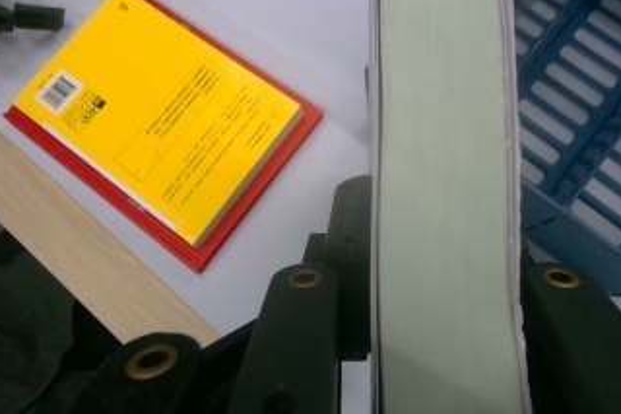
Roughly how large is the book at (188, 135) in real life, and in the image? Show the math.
Physical span ≈ 23.0 cm
Opposite edges: (68, 41), (261, 193)
Span in pixels = √((261 - 68)² + (193 - 41)²) = 246 px
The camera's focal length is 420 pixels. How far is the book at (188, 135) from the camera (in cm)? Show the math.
Distance = focal length × physical span / span in pixels = 420 × 23.0 / 246 = 39.3 cm
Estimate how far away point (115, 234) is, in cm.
37.0
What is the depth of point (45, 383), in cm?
44.6
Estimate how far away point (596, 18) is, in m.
0.402
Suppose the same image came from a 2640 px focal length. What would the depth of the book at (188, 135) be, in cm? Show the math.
Distance = focal length × physical span / span in pixels = 2640 × 23.0 / 246 = 246.8 cm
